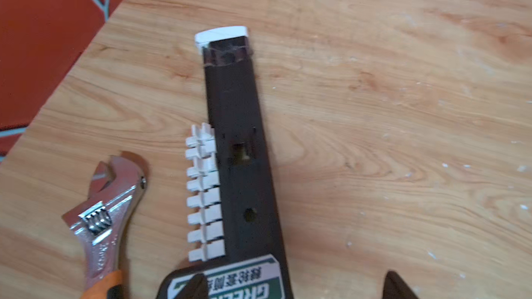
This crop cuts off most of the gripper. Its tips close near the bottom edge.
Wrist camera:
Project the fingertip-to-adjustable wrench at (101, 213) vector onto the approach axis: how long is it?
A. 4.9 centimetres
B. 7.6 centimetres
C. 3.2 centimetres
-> B. 7.6 centimetres
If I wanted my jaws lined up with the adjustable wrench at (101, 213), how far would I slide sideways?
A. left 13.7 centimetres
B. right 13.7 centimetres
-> A. left 13.7 centimetres
